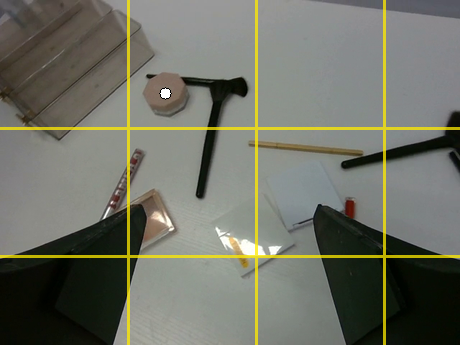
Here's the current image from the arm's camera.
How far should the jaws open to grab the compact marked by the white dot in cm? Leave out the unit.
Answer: 6.4
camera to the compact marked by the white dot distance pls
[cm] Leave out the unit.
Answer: 42.9
